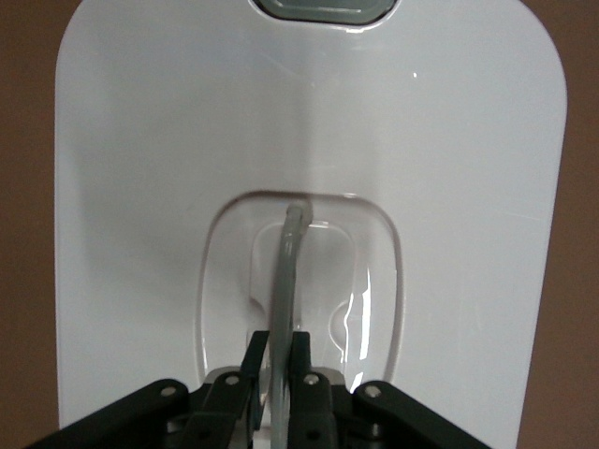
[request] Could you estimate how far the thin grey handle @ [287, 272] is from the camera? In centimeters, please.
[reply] 18
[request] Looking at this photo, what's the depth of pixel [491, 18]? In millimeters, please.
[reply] 166
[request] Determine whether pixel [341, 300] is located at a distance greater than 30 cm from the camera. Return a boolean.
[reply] False
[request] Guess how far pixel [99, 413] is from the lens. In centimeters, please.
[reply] 10
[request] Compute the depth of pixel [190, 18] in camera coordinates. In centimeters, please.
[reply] 16
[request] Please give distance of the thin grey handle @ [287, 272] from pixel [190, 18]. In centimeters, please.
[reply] 12
